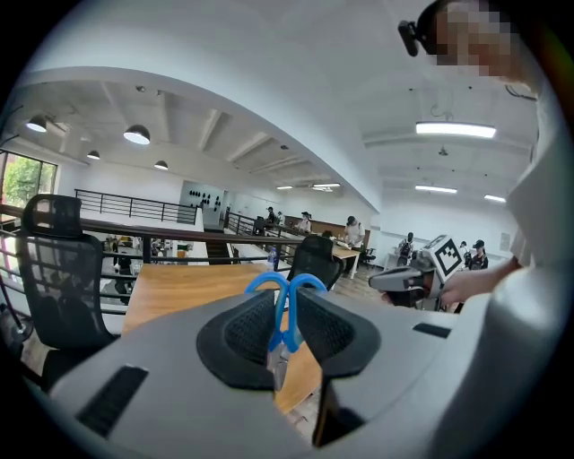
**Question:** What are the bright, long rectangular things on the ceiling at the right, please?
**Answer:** Ceiling lights

**Question:** Can you tell how far the spot at (311, 201) is from the camera?
**Answer:** 629 centimeters.

**Question:** How far into the scene is the scissors @ (290, 290), counting from the camera?
**Answer:** 10 centimeters.

**Question:** How far does the spot at (247, 192) lie from the point of view of this shot?
**Answer:** 611 centimeters.

**Question:** How do the spot at (236, 150) and the spot at (209, 137) compare, which is closer to the camera?
**Answer:** The spot at (209, 137).

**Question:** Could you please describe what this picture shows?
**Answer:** A gripper holds a pair of blue-handled scissors in a bright, white-walled indoor space with desks, black chairs, railings and several people in the background.

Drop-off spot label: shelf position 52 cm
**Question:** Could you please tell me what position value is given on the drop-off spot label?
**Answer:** The label gives a shelf position of 52 cm.

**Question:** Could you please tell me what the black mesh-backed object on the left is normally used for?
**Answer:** It is a chair, normally used for sitting on.

